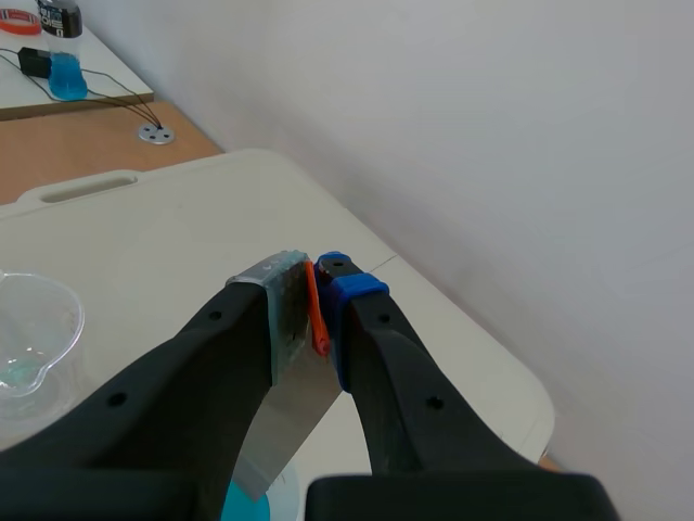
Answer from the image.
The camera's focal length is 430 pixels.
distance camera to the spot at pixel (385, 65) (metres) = 0.64
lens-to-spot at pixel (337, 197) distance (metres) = 0.81
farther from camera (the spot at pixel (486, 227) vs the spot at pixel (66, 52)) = spot at pixel (66, 52)
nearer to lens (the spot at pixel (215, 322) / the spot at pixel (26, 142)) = spot at pixel (215, 322)
